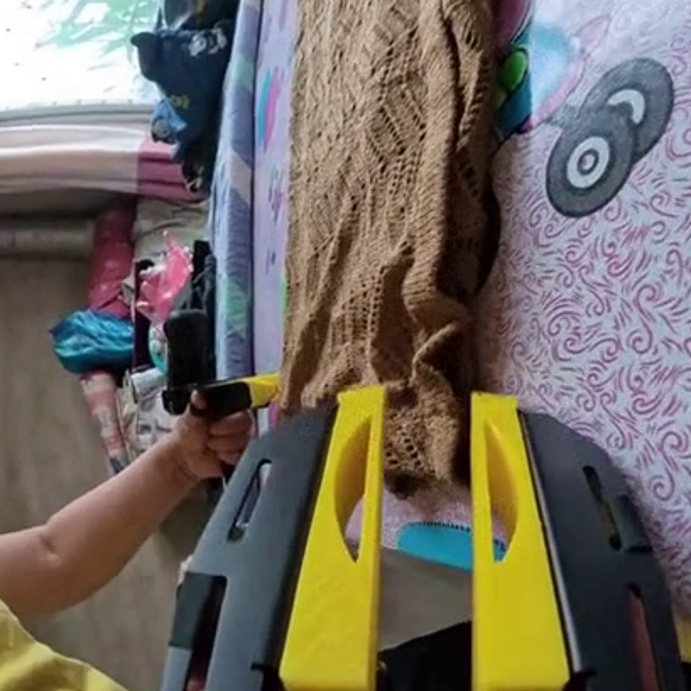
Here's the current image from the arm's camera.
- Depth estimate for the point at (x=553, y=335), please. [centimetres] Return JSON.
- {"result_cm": 15.0}
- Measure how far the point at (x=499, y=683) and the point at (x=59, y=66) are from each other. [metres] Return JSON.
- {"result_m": 3.315}
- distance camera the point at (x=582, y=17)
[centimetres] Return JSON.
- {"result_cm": 13.0}
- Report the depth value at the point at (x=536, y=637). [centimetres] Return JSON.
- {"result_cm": 5.7}
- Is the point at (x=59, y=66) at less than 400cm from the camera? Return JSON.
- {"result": true}
